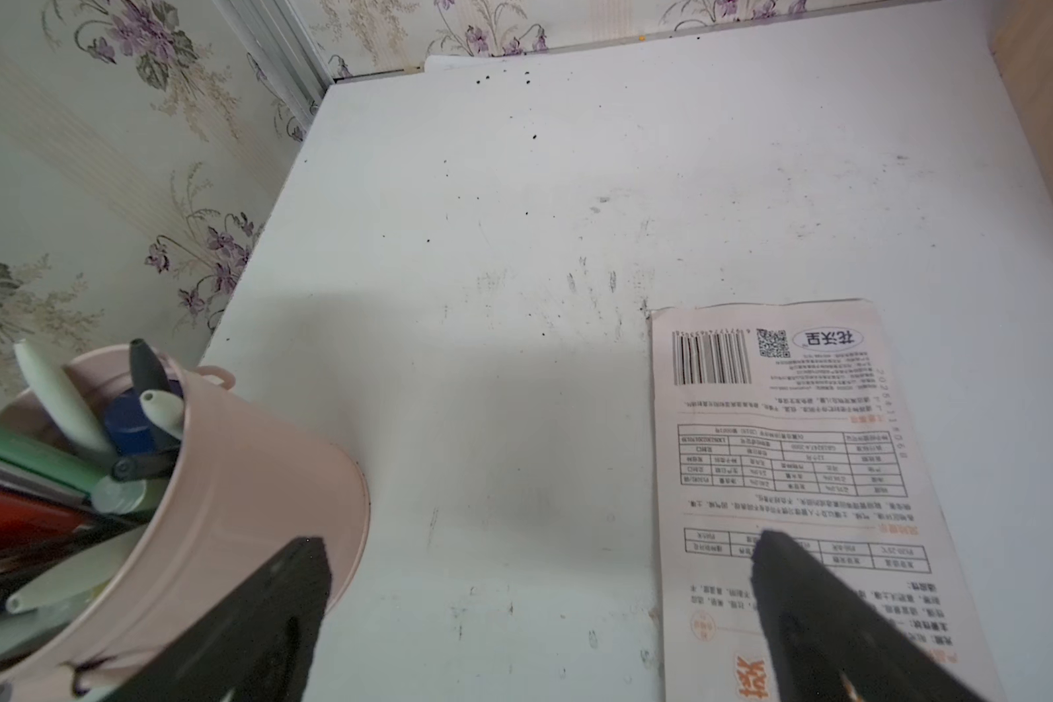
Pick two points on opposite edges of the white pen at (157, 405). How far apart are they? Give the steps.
Actual span ~ 1.5 cm
Edge pixels: (140, 394), (183, 421)
Span in the image = sqrt((183 - 140)**2 + (421 - 394)**2) = 51 px
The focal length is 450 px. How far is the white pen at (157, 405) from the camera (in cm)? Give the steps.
Depth = focal length * actual span / span in the image = 450 * 1.5 / 51 = 13.2 cm
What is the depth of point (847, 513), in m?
0.190
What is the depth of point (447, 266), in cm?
30.4
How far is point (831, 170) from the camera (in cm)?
28.3
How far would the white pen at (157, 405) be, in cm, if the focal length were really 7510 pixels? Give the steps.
Depth = focal length * actual span / span in the image = 7510 * 1.5 / 51 = 220.9 cm
